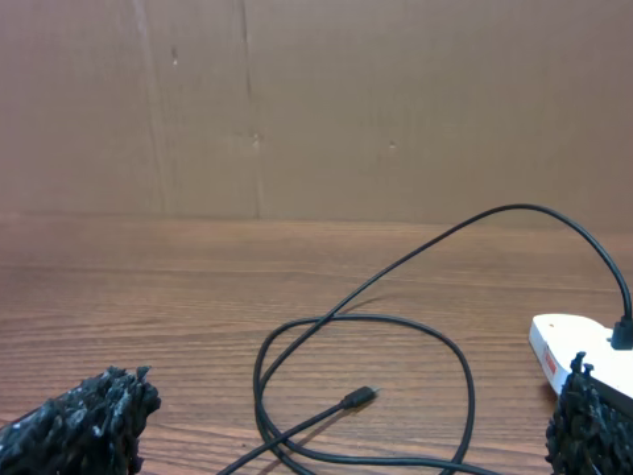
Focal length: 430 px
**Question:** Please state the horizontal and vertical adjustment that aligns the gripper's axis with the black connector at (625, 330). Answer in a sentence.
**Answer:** It's 7.2 in to the right and 4.2 in down.

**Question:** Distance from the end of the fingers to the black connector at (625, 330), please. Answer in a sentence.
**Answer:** I'd put it at 10.6 in.

